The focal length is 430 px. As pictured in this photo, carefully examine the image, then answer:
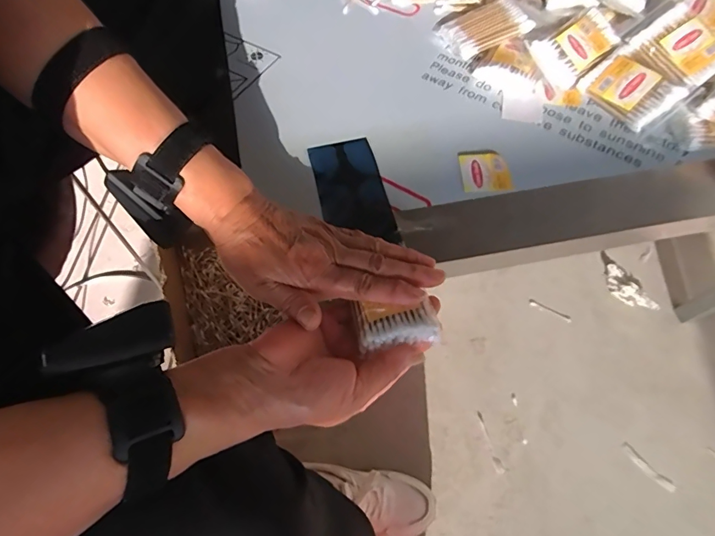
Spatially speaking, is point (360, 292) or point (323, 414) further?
point (360, 292)

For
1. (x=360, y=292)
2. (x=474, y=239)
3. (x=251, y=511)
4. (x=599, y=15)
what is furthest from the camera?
(x=599, y=15)

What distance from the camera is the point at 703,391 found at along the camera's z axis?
80.3cm

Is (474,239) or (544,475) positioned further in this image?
(544,475)

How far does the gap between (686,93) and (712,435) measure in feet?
2.030

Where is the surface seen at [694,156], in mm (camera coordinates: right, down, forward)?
(306, -103, 429)

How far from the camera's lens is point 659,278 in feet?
2.949

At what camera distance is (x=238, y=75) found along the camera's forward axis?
1.506 feet

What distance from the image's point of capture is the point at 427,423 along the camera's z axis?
0.747m

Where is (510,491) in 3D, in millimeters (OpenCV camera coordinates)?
(235, 350, 701)

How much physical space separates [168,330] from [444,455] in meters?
0.603

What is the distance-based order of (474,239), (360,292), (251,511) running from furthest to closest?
(474,239), (360,292), (251,511)

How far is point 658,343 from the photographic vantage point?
839 millimetres

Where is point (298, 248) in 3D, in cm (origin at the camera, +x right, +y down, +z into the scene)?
(-4.3, -1.4, 30.2)

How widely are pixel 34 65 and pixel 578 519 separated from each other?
85.9 cm

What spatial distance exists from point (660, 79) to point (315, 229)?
355 millimetres

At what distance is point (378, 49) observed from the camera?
1.620ft

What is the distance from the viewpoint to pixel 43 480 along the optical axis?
18.2 centimetres

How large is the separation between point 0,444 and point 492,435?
0.708 metres

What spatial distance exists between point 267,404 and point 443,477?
0.555 m

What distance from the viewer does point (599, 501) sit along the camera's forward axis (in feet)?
2.310

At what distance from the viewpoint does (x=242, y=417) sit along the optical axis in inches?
9.58

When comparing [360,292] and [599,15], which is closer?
[360,292]
